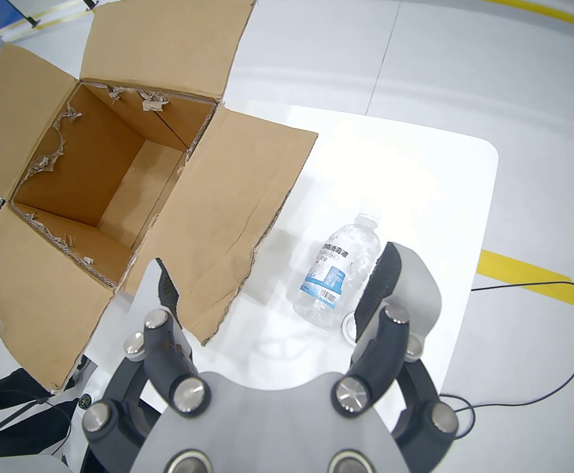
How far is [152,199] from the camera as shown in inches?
16.93

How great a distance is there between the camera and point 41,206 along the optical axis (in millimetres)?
342

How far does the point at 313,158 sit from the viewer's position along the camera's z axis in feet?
1.260

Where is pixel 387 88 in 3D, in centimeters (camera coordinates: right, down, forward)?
(50.4, -73.4, 105.7)

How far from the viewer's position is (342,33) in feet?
4.015

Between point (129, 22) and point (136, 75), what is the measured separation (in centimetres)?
9.9

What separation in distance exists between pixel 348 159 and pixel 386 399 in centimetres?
35.5

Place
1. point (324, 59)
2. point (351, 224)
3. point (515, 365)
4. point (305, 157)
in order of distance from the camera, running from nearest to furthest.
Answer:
point (305, 157)
point (351, 224)
point (515, 365)
point (324, 59)

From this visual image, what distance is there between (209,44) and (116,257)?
0.317 meters

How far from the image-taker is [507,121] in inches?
35.63

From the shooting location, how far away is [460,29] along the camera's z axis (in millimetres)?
1090

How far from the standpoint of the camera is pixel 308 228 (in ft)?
1.172

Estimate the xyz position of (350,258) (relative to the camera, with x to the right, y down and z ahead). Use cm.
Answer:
(8.1, 3.2, 28.3)

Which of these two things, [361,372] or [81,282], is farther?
[81,282]

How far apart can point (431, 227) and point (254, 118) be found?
0.944 ft

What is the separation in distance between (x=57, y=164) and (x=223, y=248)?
379 mm

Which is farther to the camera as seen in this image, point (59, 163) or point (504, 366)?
point (504, 366)

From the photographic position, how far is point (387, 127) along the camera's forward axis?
1.223ft

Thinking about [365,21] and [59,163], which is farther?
[365,21]

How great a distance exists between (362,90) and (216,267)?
4.099 ft

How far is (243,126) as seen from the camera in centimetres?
23.5

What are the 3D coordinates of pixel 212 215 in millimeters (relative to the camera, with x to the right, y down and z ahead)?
(-76, -19, 220)

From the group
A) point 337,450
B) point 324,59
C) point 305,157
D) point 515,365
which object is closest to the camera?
point 337,450
